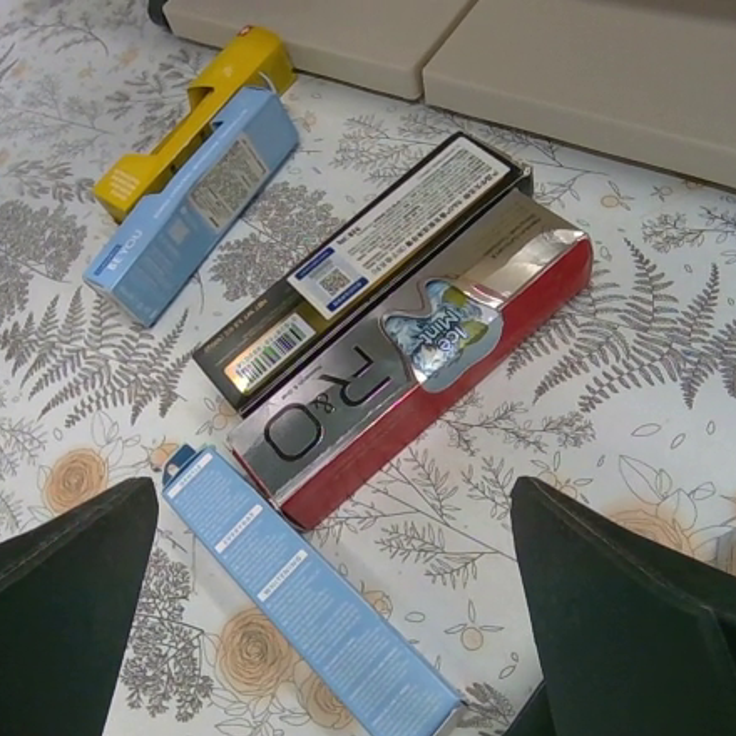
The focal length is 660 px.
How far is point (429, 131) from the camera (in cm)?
40.4
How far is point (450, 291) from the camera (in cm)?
30.3
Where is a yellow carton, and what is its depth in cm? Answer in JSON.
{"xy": [253, 59], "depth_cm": 42.6}
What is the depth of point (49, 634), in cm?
9.8
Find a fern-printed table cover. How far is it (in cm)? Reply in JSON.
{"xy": [695, 397], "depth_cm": 29.3}
